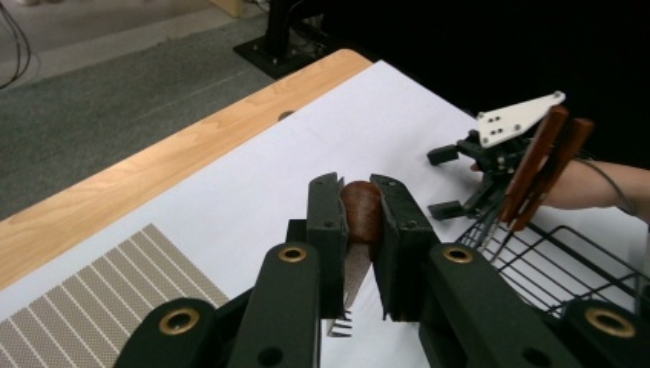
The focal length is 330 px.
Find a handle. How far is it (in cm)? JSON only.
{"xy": [362, 212], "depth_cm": 9.3}
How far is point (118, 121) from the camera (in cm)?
126.4
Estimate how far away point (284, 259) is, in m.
0.070
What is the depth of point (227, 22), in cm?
183.6
